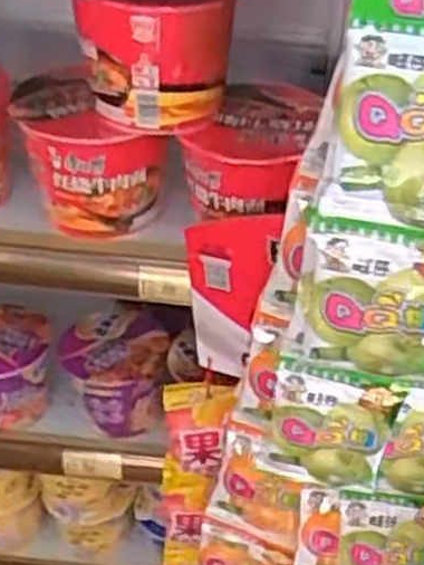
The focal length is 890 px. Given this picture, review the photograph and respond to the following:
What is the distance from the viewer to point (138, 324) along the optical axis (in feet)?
3.02

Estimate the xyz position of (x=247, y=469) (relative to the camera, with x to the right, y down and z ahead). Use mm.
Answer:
(30, 156, 737)

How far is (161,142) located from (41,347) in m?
0.28

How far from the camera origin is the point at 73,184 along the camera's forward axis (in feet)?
2.45

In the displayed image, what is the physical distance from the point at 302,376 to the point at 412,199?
158 millimetres

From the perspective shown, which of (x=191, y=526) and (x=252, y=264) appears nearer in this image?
(x=252, y=264)

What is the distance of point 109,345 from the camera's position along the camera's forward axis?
2.952 feet

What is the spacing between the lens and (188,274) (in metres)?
0.76

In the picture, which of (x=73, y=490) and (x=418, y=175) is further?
(x=73, y=490)

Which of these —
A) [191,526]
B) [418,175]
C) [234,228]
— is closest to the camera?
[418,175]

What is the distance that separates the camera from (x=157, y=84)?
682 mm

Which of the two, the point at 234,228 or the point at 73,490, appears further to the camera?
the point at 73,490

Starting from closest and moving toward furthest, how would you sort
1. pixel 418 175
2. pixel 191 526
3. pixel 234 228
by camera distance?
1. pixel 418 175
2. pixel 234 228
3. pixel 191 526

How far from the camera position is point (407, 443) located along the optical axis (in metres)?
0.63

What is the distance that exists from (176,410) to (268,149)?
259 millimetres

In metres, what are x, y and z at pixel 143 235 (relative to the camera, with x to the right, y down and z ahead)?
(-0.058, -0.040, 0.778)

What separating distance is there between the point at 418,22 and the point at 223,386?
1.306 ft

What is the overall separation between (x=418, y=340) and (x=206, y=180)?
0.26 metres

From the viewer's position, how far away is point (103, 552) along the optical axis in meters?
1.09

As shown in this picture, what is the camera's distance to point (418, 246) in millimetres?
507

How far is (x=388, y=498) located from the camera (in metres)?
0.68

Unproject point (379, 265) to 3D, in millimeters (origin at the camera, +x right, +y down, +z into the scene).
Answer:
(98, -10, 515)

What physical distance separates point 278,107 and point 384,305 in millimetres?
290
